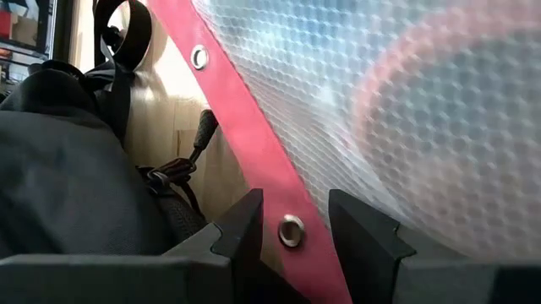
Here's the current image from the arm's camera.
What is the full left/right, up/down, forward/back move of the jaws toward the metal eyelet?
Left by 0.2 centimeters, down by 1.4 centimeters, forward by 0.1 centimeters
